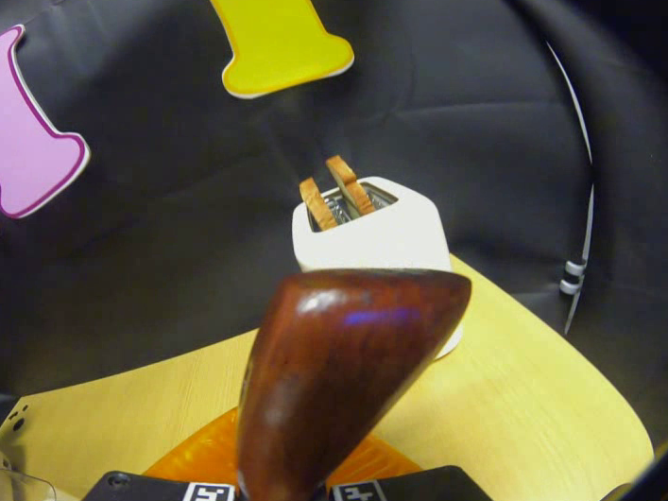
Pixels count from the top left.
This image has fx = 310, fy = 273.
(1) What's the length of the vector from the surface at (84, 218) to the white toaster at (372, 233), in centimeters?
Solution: Approx. 31.9cm.
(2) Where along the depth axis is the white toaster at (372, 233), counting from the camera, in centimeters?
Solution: Approx. 22.1cm.
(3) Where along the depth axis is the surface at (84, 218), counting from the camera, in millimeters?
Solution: Approx. 264mm.
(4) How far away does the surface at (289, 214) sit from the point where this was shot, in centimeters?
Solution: Approx. 38.0cm.
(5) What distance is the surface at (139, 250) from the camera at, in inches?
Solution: Approx. 12.5in.
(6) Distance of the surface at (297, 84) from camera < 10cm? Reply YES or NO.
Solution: NO.
